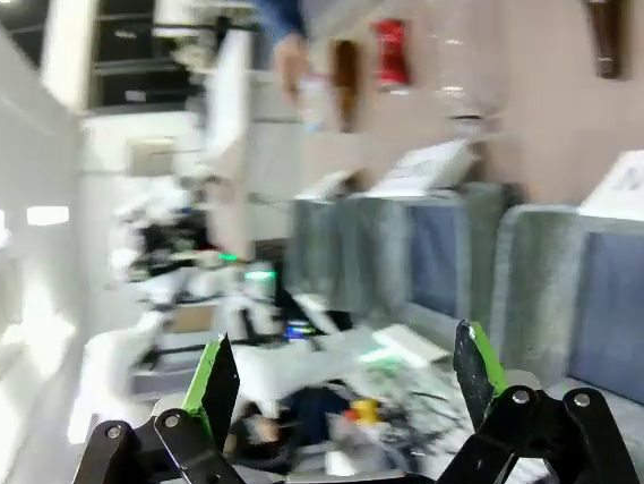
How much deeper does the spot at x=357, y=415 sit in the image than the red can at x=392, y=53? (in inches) 18.7
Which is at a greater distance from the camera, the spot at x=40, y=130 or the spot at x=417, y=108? spot at x=40, y=130
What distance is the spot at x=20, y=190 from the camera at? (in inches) 121.5
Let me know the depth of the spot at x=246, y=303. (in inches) 84.7
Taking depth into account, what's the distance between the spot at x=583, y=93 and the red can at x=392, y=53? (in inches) 14.1
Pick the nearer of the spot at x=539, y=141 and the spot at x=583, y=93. spot at x=583, y=93
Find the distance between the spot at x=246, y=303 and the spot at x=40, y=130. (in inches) 133.8
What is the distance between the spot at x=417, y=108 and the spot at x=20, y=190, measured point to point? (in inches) 151.3
